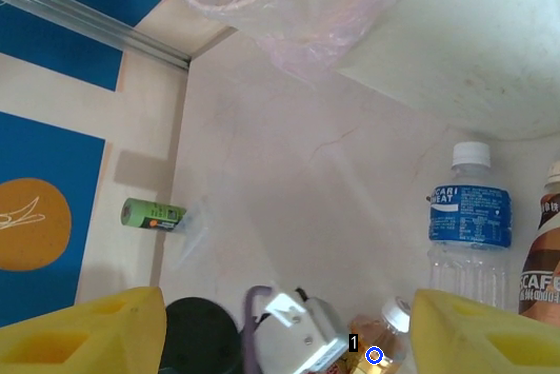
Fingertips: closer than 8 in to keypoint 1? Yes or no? no
